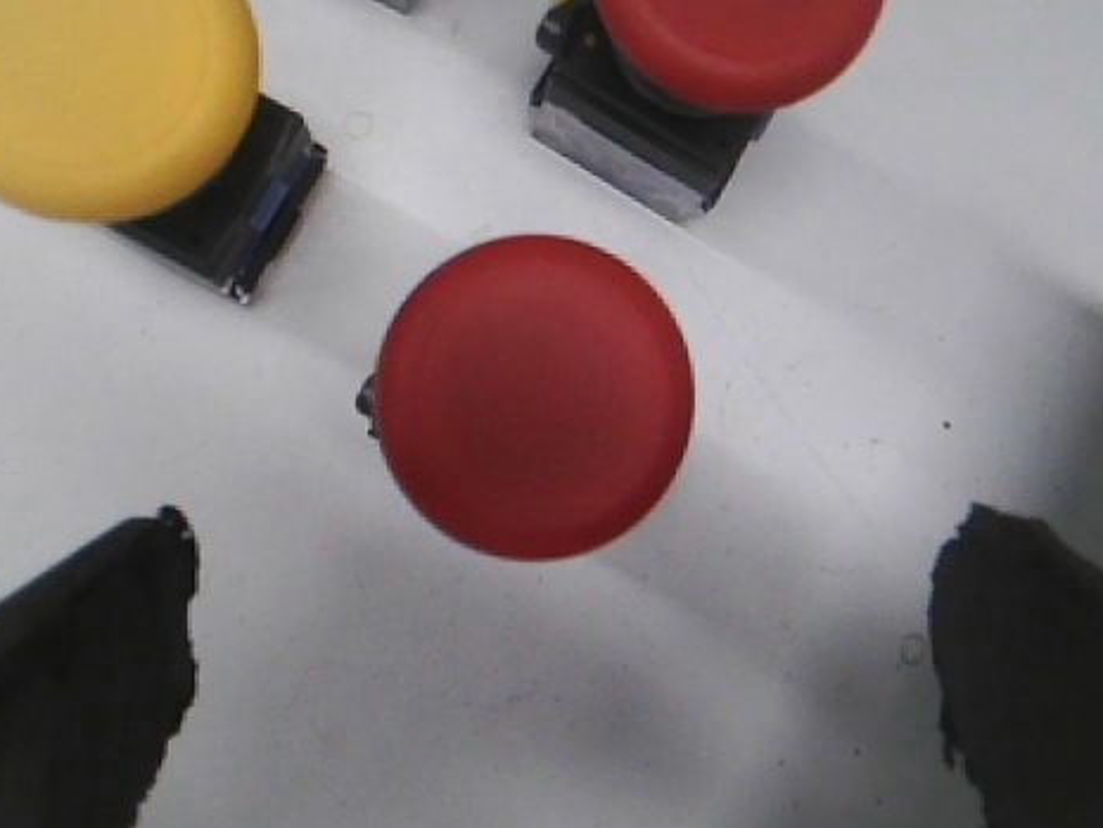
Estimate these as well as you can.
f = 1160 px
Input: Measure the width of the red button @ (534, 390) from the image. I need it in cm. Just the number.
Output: 4
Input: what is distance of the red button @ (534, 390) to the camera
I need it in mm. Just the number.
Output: 136
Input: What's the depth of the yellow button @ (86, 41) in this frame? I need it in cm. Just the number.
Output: 13
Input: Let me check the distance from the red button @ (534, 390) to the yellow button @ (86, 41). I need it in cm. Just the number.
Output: 6
